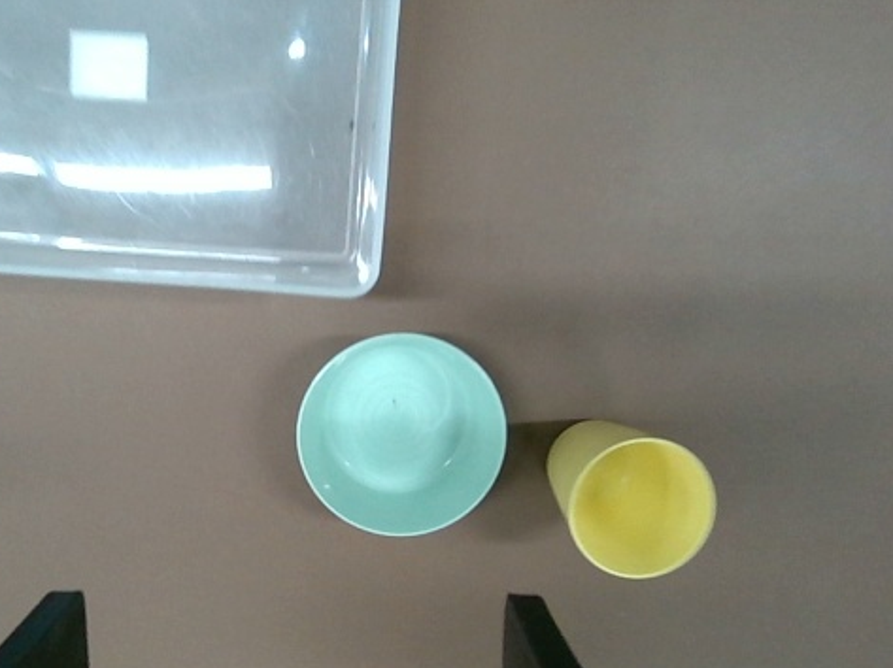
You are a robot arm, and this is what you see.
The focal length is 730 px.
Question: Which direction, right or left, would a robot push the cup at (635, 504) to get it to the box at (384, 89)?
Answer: left

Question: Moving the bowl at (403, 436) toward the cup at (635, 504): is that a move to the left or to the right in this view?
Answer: right

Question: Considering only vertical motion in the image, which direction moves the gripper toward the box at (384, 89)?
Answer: up

